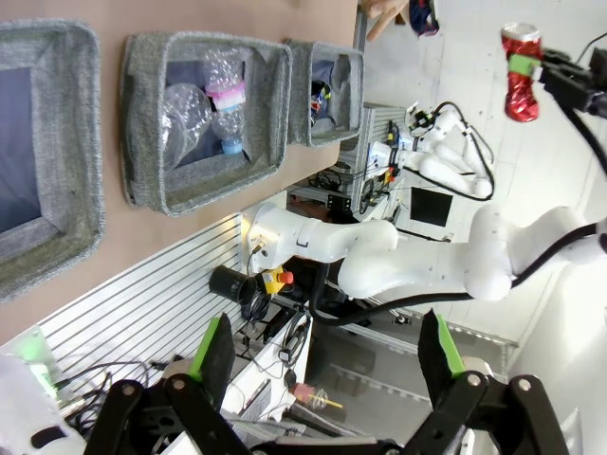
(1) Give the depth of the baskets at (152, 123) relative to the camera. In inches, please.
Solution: 13.2 inches
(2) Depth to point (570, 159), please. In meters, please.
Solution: 2.661 meters
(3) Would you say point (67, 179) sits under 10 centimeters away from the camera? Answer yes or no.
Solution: No
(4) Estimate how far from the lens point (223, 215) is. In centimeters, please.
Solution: 61.9 centimeters
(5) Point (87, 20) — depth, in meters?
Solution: 0.267 meters
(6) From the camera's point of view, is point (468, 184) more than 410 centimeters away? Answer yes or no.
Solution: No
